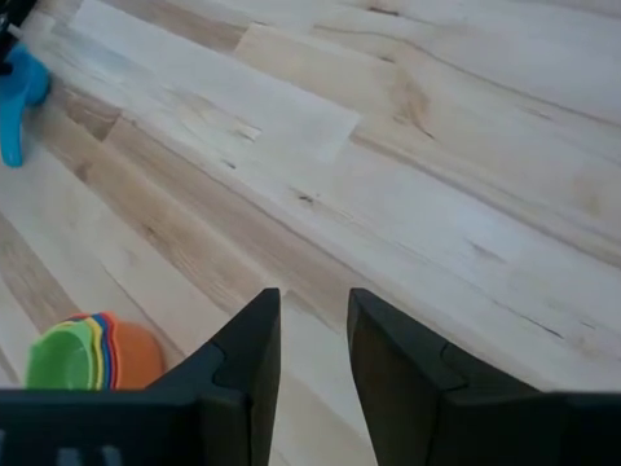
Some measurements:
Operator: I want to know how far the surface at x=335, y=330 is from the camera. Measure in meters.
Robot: Around 0.272 m
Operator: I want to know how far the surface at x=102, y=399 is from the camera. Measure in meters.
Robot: Around 0.035 m
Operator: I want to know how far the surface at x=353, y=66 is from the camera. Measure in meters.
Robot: Around 0.325 m
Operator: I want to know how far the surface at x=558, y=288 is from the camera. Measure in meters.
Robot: Around 0.235 m
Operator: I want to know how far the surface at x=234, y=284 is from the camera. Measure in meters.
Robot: Around 0.309 m
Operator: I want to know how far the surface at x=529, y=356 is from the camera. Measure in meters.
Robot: Around 0.231 m
